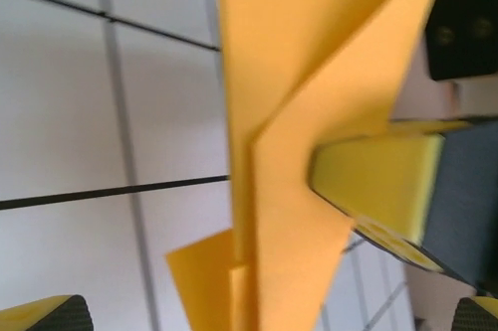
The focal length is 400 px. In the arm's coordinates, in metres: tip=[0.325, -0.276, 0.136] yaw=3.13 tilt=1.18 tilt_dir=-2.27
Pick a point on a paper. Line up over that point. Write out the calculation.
Paper: at (320, 35)
Going straight down, the gripper lands at: (9, 310)
Error right in the image ~ 0.011 m
Error up in the image ~ 0.083 m
Image right, in the arm's axes = (cos(yaw), sin(yaw)) = (cos(3.13), sin(3.13)) = (-1.000, 0.012)
Image up, in the arm's axes = (-sin(yaw), cos(yaw)) = (-0.012, -1.000)
Move = error right * image right + error up * image up = 0.011 * (-1.000, 0.012) + 0.083 * (-0.012, -1.000) = (-0.012, -0.083) m
New position = tip + move = (0.325, -0.276) + (-0.012, -0.083) = (0.313, -0.359) m
Length of the move = sqrt((-0.012)**2 + (-0.083)**2) = 0.084 m
Lined up to begin with (within 0.02 m)? 0.084 >= 0.02, so no
